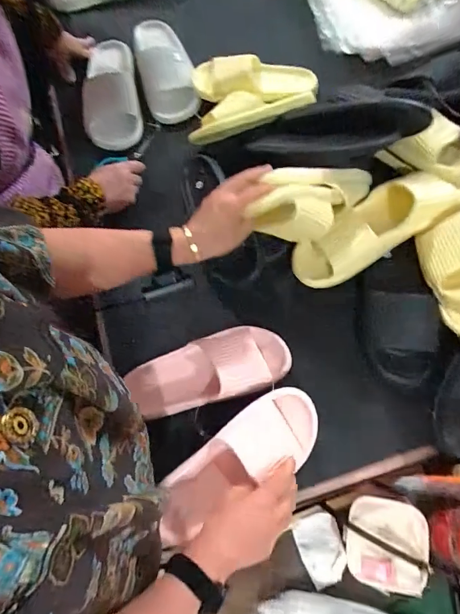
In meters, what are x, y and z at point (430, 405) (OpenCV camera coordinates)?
(0.290, 0.142, 0.585)

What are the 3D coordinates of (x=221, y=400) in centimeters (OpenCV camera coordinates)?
(-1.3, 13.4, 58.2)

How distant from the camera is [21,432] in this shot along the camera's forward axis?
269 mm

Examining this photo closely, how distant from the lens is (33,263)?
410mm

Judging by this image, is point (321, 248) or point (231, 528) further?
point (321, 248)

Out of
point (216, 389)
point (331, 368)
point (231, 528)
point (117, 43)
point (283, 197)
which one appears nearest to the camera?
point (231, 528)

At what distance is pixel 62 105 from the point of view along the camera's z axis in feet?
3.058

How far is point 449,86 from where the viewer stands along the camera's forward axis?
0.687 metres

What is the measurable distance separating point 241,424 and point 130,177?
46.3cm

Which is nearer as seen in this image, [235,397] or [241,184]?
[241,184]

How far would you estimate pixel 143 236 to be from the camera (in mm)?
511

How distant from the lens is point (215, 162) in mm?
731

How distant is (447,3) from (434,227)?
0.587 m

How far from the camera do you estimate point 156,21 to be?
86.8 centimetres

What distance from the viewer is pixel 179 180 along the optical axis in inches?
29.45

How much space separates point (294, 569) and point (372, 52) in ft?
3.257

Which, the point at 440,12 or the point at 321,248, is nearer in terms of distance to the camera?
the point at 321,248

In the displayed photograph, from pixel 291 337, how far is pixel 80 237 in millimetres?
351

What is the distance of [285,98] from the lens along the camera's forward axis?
28.27 inches

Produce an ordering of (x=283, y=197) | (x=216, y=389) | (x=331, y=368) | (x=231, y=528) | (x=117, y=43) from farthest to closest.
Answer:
(x=117, y=43), (x=331, y=368), (x=216, y=389), (x=283, y=197), (x=231, y=528)

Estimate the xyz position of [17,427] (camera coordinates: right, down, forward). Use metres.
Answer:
(-0.141, 0.080, 0.268)

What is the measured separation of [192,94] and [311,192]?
1.422 feet

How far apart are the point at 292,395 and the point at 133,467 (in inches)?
8.87
